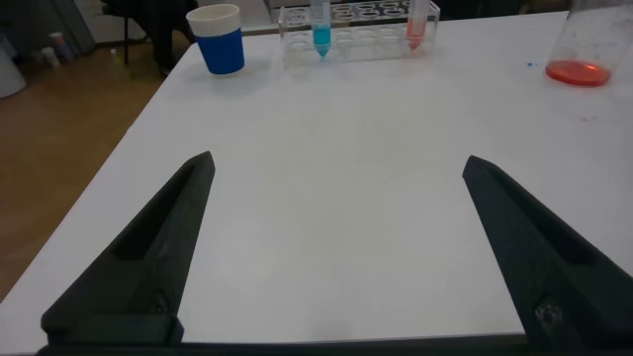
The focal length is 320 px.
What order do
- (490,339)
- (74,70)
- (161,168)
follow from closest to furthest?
(490,339)
(161,168)
(74,70)

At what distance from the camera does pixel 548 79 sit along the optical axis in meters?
0.431

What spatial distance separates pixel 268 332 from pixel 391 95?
335mm

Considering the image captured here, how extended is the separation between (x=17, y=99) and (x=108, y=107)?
755 mm

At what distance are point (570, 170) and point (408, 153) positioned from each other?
15.1 cm

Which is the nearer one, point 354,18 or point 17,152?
point 354,18

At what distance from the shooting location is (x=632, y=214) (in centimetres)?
26.4

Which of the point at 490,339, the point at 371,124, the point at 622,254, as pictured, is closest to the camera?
the point at 490,339

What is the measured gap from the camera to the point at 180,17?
79.59 inches

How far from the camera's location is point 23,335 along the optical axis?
22.5cm

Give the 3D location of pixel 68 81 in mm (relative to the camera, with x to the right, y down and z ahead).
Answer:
(-1766, -695, 2306)

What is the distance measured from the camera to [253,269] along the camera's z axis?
0.252m

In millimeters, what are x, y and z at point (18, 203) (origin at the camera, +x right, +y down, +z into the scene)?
(-1284, 116, 1388)

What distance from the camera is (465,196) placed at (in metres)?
0.290

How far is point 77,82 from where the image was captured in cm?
228.2

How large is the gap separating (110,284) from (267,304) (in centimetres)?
17.1

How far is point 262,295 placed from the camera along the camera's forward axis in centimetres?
23.5

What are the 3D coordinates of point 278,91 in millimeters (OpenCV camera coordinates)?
(-46, -123, 460)

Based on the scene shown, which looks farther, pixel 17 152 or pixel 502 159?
pixel 17 152

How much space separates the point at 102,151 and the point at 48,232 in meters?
0.517

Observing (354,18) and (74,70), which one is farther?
(74,70)

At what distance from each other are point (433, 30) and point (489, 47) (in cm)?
10.4

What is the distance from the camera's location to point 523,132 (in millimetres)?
353
